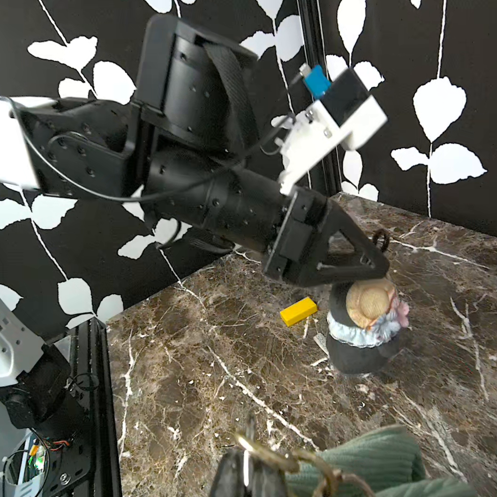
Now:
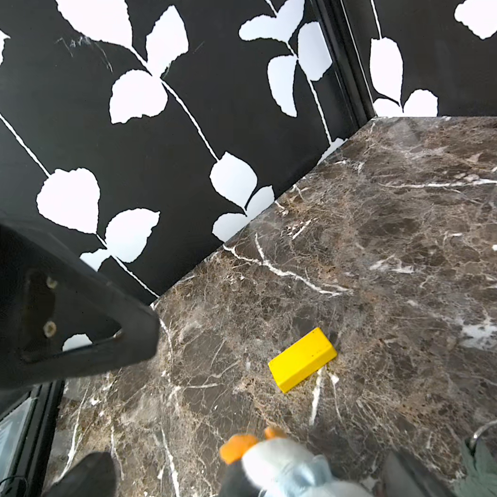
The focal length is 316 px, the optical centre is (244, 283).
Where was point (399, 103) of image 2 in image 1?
[357, 187]
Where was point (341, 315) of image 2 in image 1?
[319, 294]
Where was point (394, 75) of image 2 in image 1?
[356, 172]
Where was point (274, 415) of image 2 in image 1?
[283, 335]
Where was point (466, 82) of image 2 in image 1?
[393, 188]
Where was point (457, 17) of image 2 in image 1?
[392, 155]
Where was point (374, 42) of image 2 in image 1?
[348, 152]
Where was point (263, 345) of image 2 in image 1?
[273, 306]
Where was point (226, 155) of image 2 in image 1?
hidden
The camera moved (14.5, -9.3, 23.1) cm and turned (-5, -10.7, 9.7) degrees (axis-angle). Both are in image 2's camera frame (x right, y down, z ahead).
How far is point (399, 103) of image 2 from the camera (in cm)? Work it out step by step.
Same point in image 1: (357, 187)
Lens distortion: small, but non-square pixels can throw off triangulation
Depth by eye ≈ 50.7 cm
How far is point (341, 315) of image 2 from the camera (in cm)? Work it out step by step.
Same point in image 1: (319, 294)
Lens distortion: small
Corrected for the turn = (319, 294) rotated by (5, 10.7, -9.7) degrees = (384, 247)
Parallax in y = 247 - 315 = -68 px
Pixels from centre = 247 - 283 = -36 px
Depth = (focal length * move down - pixels from centre * move ahead) / parallax = (316 * (-9.3) - (-36) * 23.1) / (-68) = (-2938.8 - (-831.6)) / (-68) = -2107.2 / (-68) = 31.0 cm
